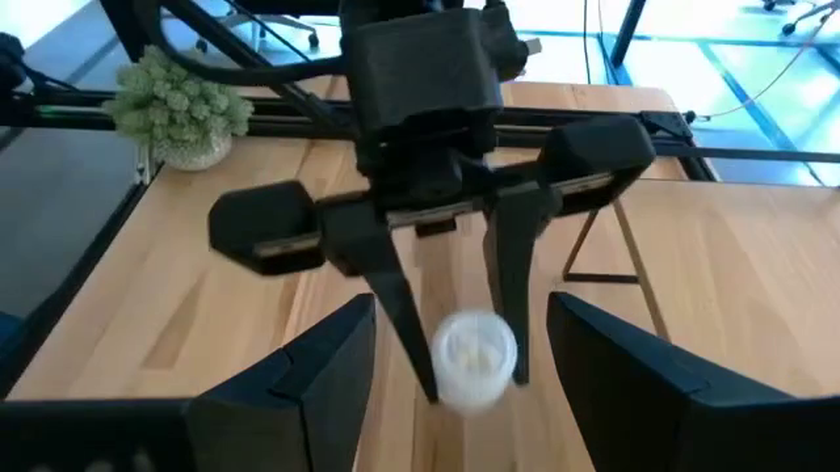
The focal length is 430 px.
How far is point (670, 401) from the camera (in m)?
0.060
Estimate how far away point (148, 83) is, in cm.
46.5
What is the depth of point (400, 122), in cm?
14.3
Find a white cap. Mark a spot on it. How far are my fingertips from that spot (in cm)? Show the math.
Where the fingertips would meet: at (470, 308), depth ≈ 10.9 cm
White cap: at (474, 342), depth ≈ 16.1 cm
Ahead = object depth − fingertip depth = 16.1 − 10.9 = 5.2 cm
Right of the fingertips ≈ 0.7 cm
Down from the fingertips ≈ 2.2 cm
Total distance = √(ahead² + right² + down²) = √(5.2² + 0.7² + 2.2²) = 5.7 cm
